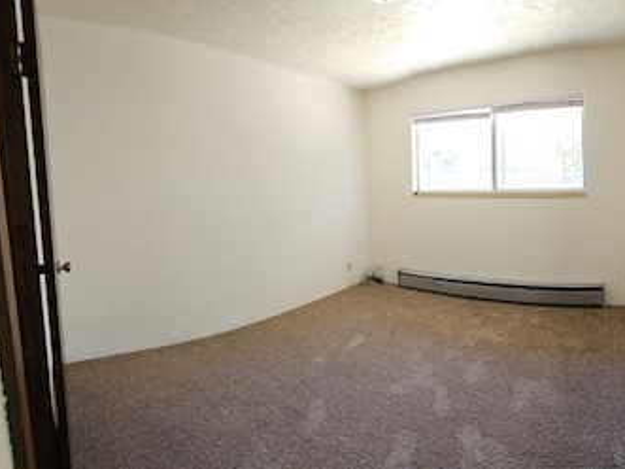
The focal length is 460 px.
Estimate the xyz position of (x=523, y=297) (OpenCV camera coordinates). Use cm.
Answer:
(179, 53, 366)

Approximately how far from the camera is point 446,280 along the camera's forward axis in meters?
4.12

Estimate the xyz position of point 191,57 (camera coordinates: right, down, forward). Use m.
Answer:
(-0.79, -1.19, 3.25)

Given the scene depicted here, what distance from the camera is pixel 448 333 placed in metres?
3.12

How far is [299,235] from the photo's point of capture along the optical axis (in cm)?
406

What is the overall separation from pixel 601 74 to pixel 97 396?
13.0 feet

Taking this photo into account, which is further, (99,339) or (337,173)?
(337,173)

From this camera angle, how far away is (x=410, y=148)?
4.34m

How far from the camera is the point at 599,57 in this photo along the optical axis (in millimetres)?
3241

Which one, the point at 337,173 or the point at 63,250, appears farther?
the point at 337,173

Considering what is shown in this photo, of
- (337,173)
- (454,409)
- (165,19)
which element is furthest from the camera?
(337,173)

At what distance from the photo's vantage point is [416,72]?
401cm

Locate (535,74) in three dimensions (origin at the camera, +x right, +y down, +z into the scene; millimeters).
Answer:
(1799, -1283, 3490)

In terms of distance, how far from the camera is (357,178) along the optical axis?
15.3 feet

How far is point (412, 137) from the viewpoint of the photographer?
4.32m

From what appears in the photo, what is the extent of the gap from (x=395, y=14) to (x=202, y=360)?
7.87ft

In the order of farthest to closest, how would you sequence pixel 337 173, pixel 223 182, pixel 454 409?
pixel 337 173 > pixel 223 182 > pixel 454 409

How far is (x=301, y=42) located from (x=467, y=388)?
2.44 m

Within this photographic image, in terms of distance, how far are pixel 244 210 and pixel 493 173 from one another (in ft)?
7.11

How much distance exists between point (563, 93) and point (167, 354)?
3.48 meters

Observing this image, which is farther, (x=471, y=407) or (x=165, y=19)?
(x=165, y=19)

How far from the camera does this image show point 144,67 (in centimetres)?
308

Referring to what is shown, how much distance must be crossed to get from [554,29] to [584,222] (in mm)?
1505
